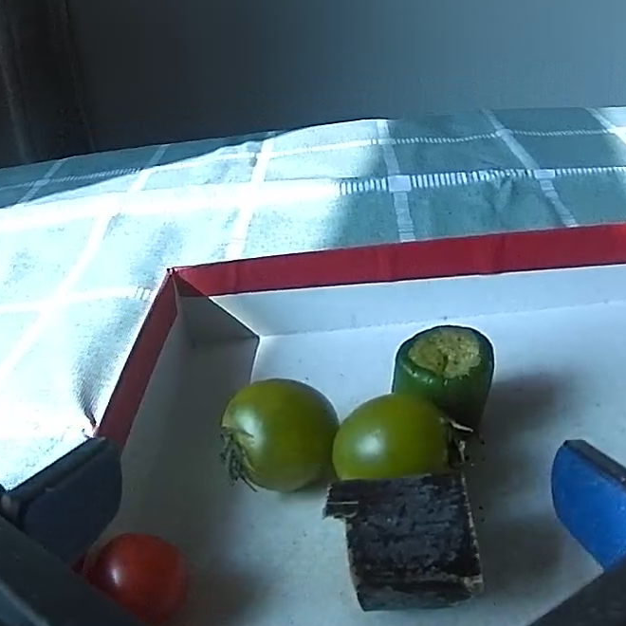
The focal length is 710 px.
Prompt: To reach the red-rimmed white tray at (571, 309), which way would the small red tomato at (138, 570) need to slide across the image, right or left?
Response: Right

Prompt: Is the dark cut block at (413, 544) narrow enough to fit between fingers that open to 0.06 m?
Response: Yes

Prompt: If the dark cut block at (413, 544) were picked up and set down at the small red tomato at (138, 570), which way would it have moved across the image: left or right?
Response: Left

Prompt: Assuming the small red tomato at (138, 570) stays put, should the red-rimmed white tray at (571, 309) be carried down or up in the picture to reach it?
Response: Down

Prompt: Answer farther or closer: relative to the camera, which way must the small red tomato at (138, 570) move to reach the red-rimmed white tray at (571, 309)?
Response: Farther

Prompt: On screen, is the dark cut block at (413, 544) positioned down or up compared with the red-rimmed white tray at (571, 309)?
Response: Down

Prompt: If the red-rimmed white tray at (571, 309) were pushed to the dark cut block at (413, 544), would it move closer to the viewer or farther from the viewer?
Response: Closer

